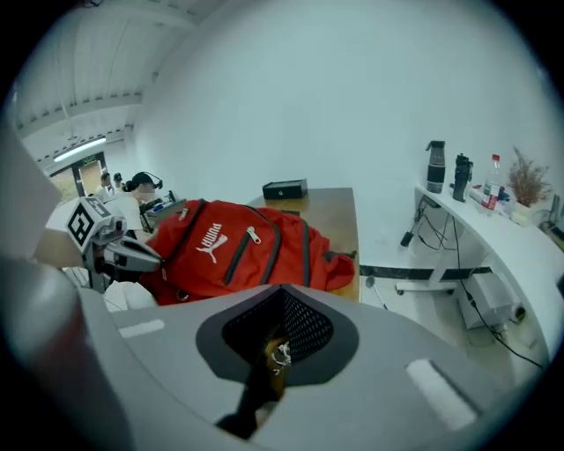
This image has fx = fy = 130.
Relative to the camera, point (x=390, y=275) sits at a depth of 87 cm.
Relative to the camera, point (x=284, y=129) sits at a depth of 75 cm.
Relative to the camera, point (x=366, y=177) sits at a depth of 68 cm.
